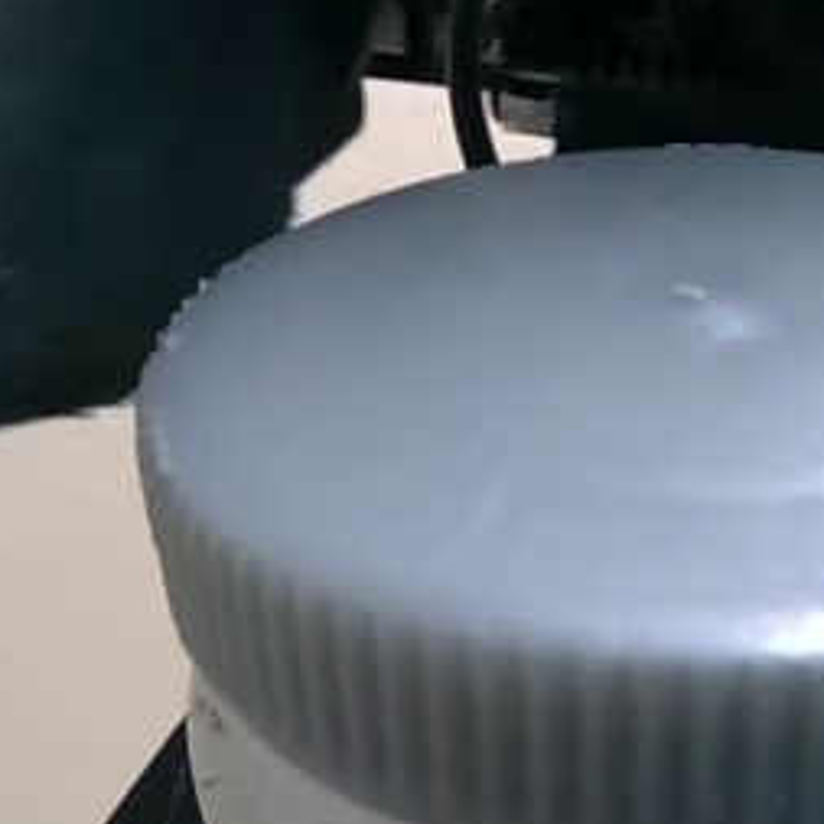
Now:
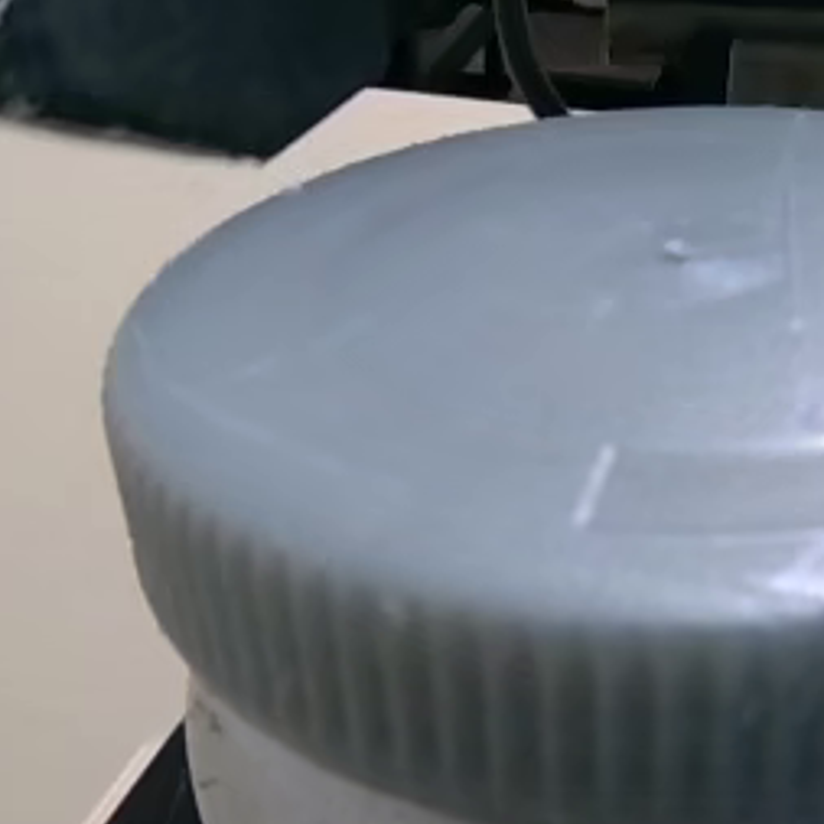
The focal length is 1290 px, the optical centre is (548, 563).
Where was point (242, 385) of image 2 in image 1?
moved
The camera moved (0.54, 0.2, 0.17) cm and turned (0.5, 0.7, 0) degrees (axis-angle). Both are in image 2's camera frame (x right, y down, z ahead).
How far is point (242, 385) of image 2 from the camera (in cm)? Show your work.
Same point in image 1: it moved, so can't triangulate
Estimated depth: about 6.7 cm
